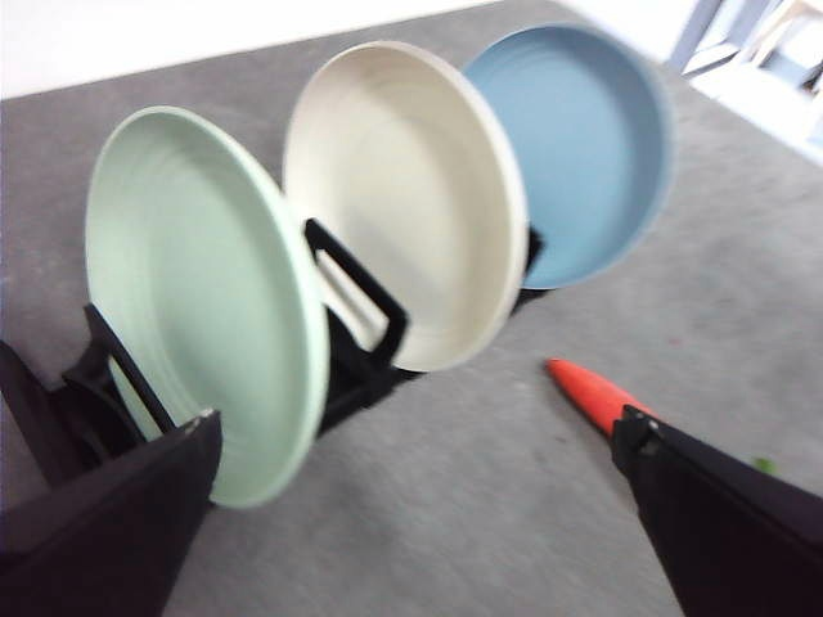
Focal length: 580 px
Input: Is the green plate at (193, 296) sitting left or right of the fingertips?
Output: left
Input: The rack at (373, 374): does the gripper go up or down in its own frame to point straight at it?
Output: down
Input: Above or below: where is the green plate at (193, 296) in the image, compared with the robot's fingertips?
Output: above
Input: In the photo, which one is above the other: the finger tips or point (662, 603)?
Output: the finger tips
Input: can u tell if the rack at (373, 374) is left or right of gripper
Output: left
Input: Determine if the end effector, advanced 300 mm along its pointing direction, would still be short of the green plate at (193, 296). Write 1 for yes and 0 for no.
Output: 0
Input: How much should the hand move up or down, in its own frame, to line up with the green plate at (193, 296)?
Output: 39 mm down
